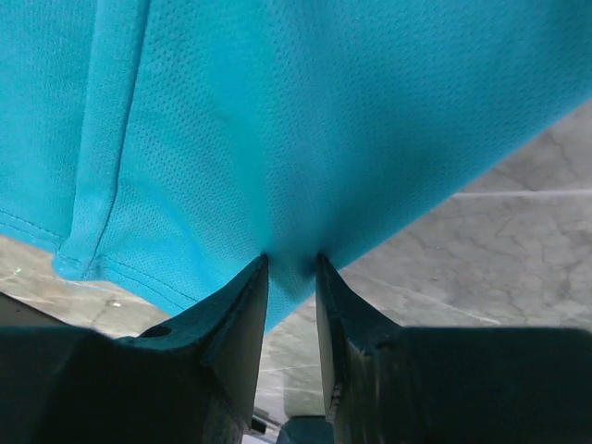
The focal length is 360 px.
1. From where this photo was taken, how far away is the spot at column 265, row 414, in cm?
38.1 centimetres
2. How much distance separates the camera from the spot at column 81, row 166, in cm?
12.3 centimetres
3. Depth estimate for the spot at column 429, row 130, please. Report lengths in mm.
94 millimetres
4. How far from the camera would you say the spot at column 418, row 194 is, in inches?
4.3 inches
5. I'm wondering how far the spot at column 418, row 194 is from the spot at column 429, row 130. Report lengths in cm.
2.2 centimetres
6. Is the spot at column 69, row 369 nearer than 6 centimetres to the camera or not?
Yes
